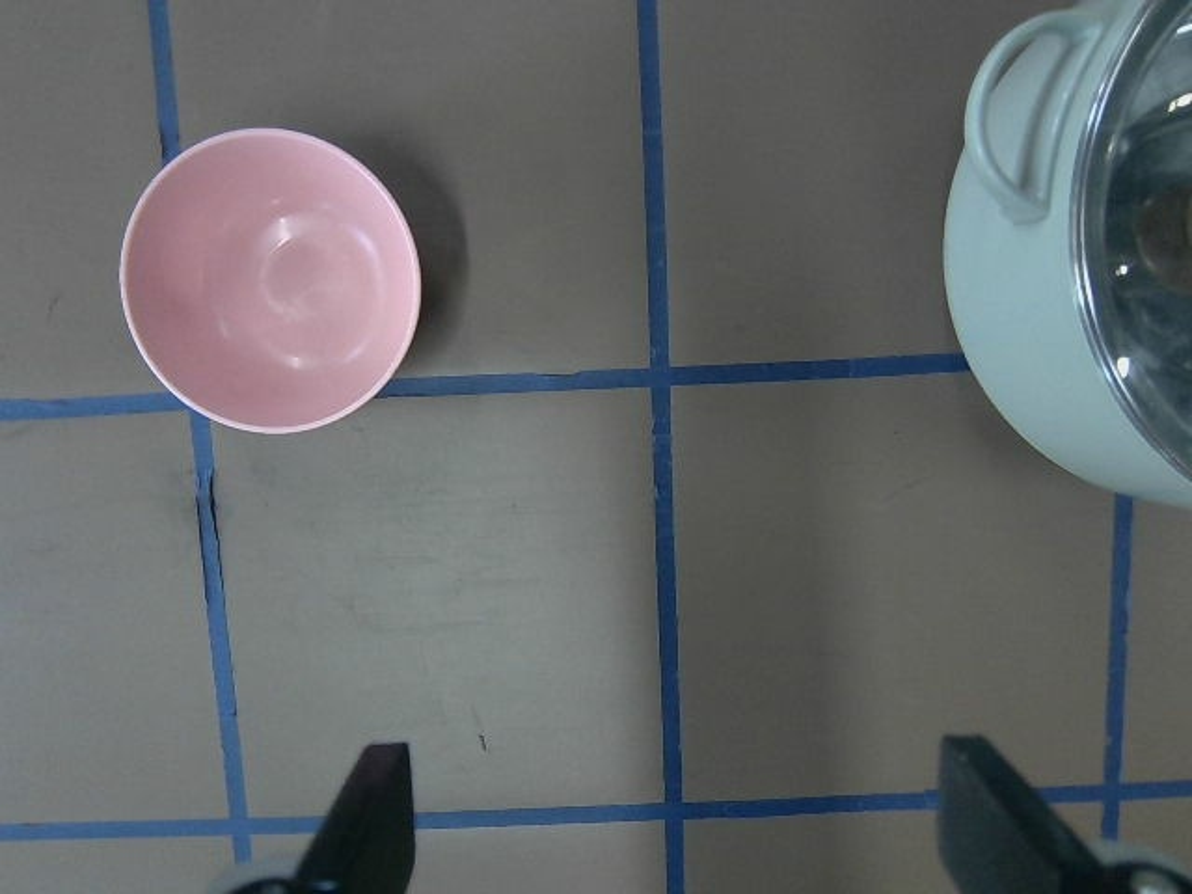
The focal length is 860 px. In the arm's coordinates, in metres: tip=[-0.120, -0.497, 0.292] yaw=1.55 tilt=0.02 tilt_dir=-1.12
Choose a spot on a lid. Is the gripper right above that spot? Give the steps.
Lid: at (1131, 209)
Spot straight below the gripper: (634, 496)
Gap right in the image ≈ 0.225 m
Gap up in the image ≈ 0.139 m
Image right, in the arm's axes = (cos(yaw), sin(yaw)) = (cos(1.55), sin(1.55)) = (0.021, 1.000)
Image up, in the arm's axes = (-sin(yaw), cos(yaw)) = (-1.000, 0.021)
Move = gap right × image right + gap up × image up = 0.225 × (0.021, 1.000) + 0.139 × (-1.000, 0.021) = (-0.134, 0.228) m
New position = tip + move = (-0.120, -0.497) + (-0.134, 0.228) = (-0.254, -0.269) m
Length of the move = √((-0.134)² + 0.228²) = 0.264 m
Lined up (within 0.02 m)? 0.264 ≥ 0.02, so no
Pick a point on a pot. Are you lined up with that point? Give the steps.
Pot: at (1070, 203)
Spot straight below the gripper: (634, 496)
Gap right in the image ≈ 0.150 m
Gap up in the image ≈ 0.126 m
Image right, in the arm's axes = (cos(yaw), sin(yaw)) = (cos(1.55), sin(1.55)) = (0.021, 1.000)
Image up, in the arm's axes = (-sin(yaw), cos(yaw)) = (-1.000, 0.021)
Move = gap right × image right + gap up × image up = 0.150 × (0.021, 1.000) + 0.126 × (-1.000, 0.021) = (-0.123, 0.153) m
New position = tip + move = (-0.120, -0.497) + (-0.123, 0.153) = (-0.243, -0.344) m
Length of the move = √((-0.123)² + 0.153²) = 0.196 m
Lined up (within 0.02 m)? 0.196 ≥ 0.02, so no
